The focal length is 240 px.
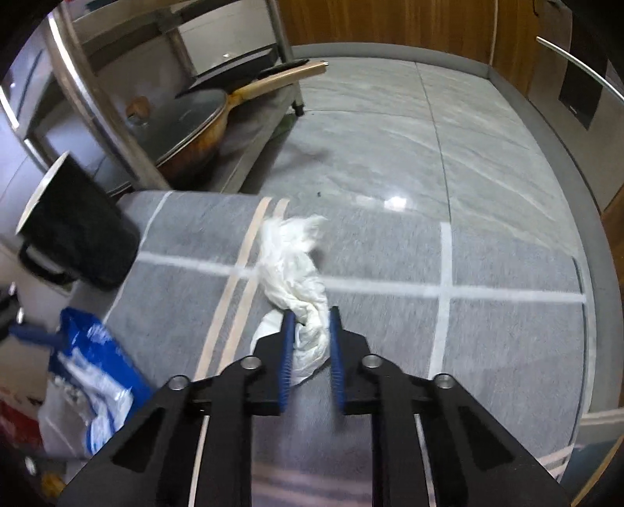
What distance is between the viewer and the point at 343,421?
0.337ft

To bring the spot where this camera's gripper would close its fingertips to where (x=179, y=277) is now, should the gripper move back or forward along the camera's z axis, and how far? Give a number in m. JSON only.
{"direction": "forward", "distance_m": 0.029}

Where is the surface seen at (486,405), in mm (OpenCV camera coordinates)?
(96, 82, 88)

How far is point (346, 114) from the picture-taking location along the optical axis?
0.63 m

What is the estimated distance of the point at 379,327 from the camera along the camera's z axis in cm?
12.3

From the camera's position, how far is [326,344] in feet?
0.37

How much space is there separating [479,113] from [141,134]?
1.02 m

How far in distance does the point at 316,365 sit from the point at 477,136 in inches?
30.29

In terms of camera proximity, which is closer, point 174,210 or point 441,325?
point 441,325

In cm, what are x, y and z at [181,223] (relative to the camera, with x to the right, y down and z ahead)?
(-11.2, -2.9, 18.2)

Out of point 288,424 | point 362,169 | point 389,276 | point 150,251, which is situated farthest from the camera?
point 362,169

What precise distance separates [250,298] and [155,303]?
0.08 metres

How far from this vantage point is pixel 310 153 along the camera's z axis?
554 millimetres

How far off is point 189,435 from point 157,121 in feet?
1.70

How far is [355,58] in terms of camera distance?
0.95 meters

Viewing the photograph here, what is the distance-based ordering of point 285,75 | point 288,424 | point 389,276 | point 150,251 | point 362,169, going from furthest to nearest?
1. point 362,169
2. point 285,75
3. point 150,251
4. point 389,276
5. point 288,424

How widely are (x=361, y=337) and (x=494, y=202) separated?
1.717 ft

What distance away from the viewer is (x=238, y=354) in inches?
5.03

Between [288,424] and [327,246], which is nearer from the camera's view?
[288,424]

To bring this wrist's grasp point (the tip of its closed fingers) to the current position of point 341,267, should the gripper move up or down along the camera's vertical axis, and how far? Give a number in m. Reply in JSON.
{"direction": "up", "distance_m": 0.031}

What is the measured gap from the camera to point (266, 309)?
0.14 meters

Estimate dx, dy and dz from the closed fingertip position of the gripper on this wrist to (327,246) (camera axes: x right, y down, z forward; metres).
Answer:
(0.008, -0.044, 0.022)

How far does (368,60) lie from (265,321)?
4.452 feet

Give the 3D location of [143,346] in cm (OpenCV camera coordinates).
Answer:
(-12.5, 6.5, 13.6)

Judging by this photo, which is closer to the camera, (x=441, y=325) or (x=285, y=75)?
(x=441, y=325)

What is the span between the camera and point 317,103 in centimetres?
69.3

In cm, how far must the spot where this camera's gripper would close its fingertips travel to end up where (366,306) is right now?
3.0
